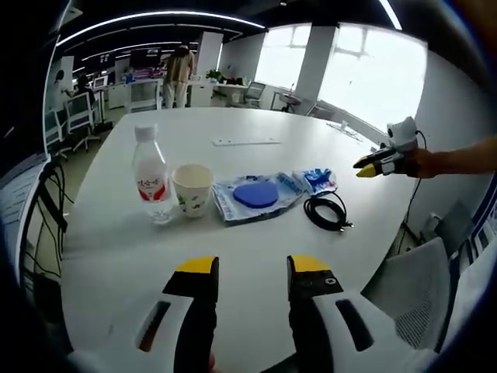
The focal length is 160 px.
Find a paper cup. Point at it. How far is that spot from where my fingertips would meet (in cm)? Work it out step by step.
Where the fingertips would meet: pixel (250, 248), depth ≈ 12.4 cm
Paper cup: pixel (192, 179), depth ≈ 28.8 cm
Ahead = object depth - fingertip depth = 28.8 - 12.4 = 16.4 cm
Right of the fingertips ≈ -11.0 cm
Down from the fingertips ≈ -6.2 cm
Total distance = √(ahead² + right² + down²) = √(16.4² + (-11.0)² + (-6.2)²) = 20.7 cm
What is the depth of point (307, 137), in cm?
85.3
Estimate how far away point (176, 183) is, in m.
0.236
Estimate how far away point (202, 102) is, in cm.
279.2
